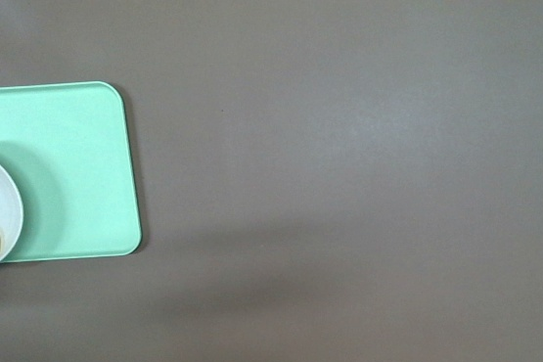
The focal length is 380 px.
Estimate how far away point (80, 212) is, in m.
0.60
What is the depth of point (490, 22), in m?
0.54
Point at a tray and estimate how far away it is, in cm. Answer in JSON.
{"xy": [64, 136], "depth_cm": 57.9}
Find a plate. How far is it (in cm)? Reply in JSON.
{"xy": [12, 210], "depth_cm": 59.4}
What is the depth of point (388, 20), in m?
0.55
